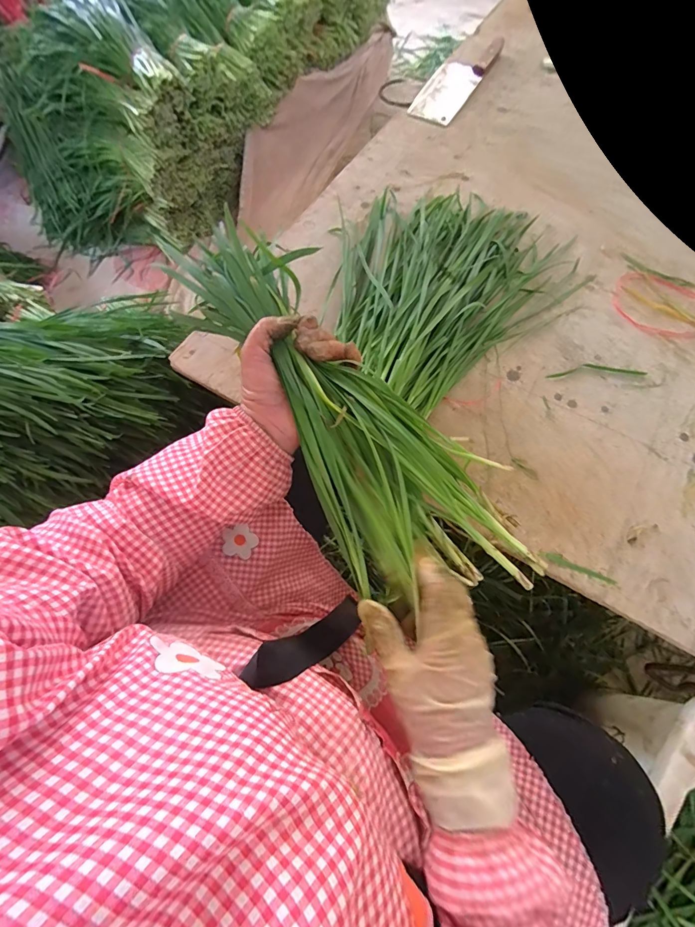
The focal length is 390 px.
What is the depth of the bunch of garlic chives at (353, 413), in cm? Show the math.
Endpoints: (228, 214), (470, 587)
Actual span ~ 39.5 cm
Apparent span = sqrt((470 - 228)**2 + (587 - 214)**2) = 445 px
Depth = focal length * actual span / apparent span = 390 * 39.5 / 445 = 34.6 cm
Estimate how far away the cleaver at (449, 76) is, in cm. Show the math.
Endpoints: (500, 37), (434, 124)
Actual span ~ 21.8 cm
Apparent span = sqrt((500 - 434)**2 + (124 - 37)**2) = 109 px
Depth = focal length * actual span / apparent span = 390 * 21.8 / 109 = 78.0 cm
